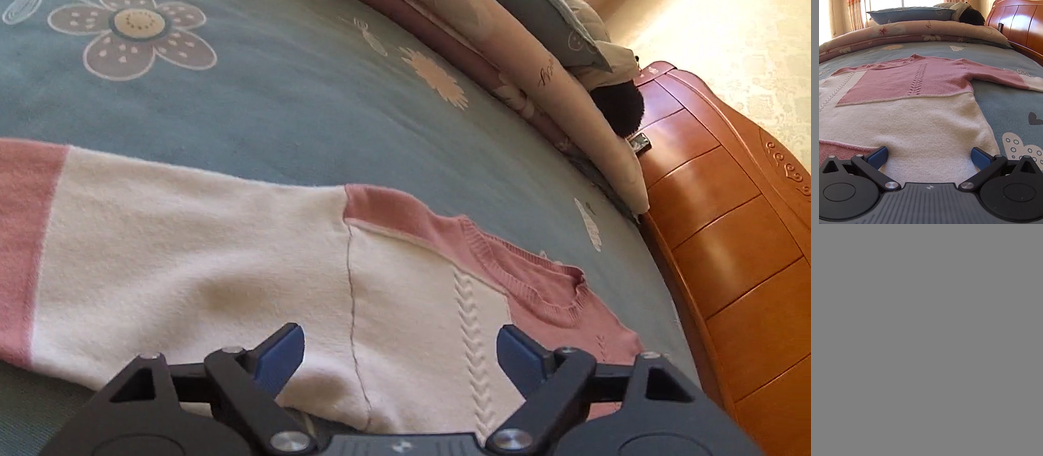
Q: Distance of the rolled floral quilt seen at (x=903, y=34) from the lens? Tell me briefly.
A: Roughly 789 mm.
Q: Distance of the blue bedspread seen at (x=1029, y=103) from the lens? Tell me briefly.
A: Roughly 215 mm.
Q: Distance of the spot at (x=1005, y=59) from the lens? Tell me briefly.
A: Roughly 493 mm.
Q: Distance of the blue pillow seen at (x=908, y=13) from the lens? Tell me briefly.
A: Roughly 784 mm.
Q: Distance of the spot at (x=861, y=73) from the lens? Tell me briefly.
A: Roughly 364 mm.
